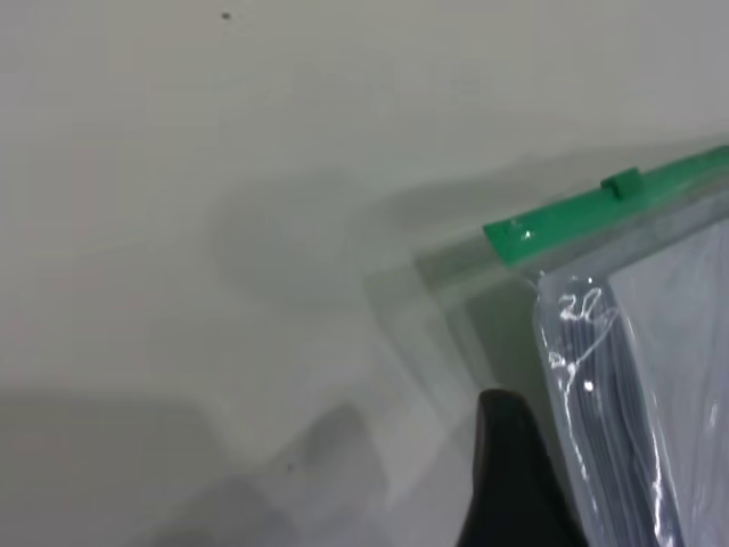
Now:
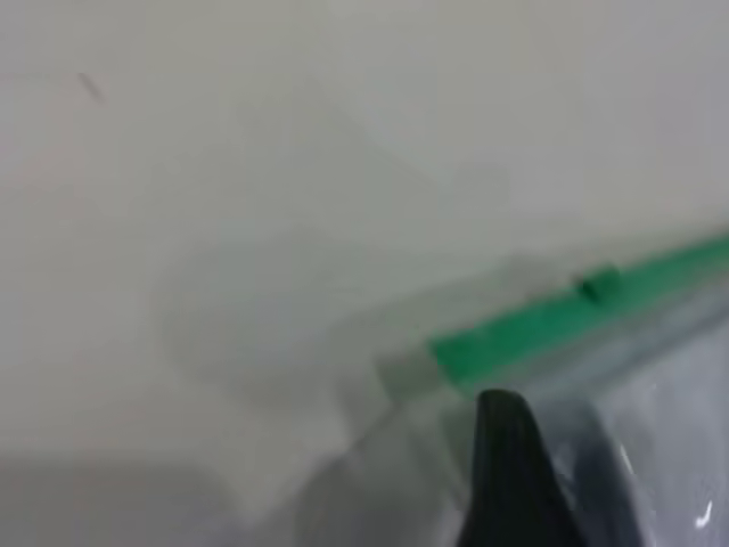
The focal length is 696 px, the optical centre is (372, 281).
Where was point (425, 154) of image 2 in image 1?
[474, 88]
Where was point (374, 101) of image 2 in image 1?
[431, 43]
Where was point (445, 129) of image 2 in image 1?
[492, 66]
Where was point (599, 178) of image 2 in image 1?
[625, 110]
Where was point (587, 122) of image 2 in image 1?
[616, 60]
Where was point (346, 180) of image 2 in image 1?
[409, 110]
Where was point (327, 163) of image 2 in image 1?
[393, 96]
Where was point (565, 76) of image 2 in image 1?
[599, 18]
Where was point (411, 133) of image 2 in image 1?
[463, 70]
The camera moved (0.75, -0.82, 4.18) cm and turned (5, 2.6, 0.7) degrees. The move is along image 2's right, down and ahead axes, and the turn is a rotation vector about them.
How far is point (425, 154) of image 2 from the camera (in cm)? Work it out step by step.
Same point in image 1: (474, 88)
Lens distortion: small
With the camera's turn undone = (474, 88) rotated by (-5, -2.6, -0.7) degrees = (438, 152)
Parallax in x = 438 − 425 = 13 px
Pixels from centre = 438 − 372 = 66 px
Depth = (focal length × move right − pixels from centre × move ahead) ÷ parallax = (696 × 0.75 − 66 × 4.18) ÷ 13 = (522 − 275.88) ÷ 13 = 246.12 ÷ 13 = 18.9 cm
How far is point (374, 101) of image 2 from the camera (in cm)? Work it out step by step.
Same point in image 1: (431, 43)
Lens distortion: small
With the camera's turn undone = (431, 43) rotated by (-5, -2.6, -0.7) degrees = (396, 109)
Parallax in x = 396 − 374 = 22 px
Pixels from centre = 396 − 372 = 24 px
Depth = (focal length × move right − pixels from centre × move ahead) ÷ parallax = (696 × 0.75 − 24 × 4.18) ÷ 22 = (522 − 100.32) ÷ 22 = 421.68 ÷ 22 = 19.2 cm
